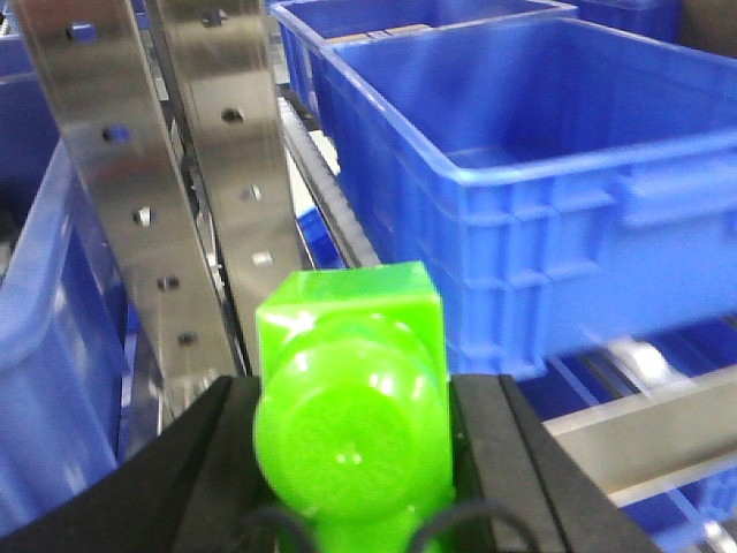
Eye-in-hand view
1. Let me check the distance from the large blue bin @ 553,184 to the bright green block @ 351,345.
11.3 inches
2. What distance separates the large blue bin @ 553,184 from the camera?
13.6 inches
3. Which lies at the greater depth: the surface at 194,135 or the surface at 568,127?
The surface at 568,127
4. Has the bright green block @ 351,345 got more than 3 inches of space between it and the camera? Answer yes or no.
Yes
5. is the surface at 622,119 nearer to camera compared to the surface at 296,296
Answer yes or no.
No
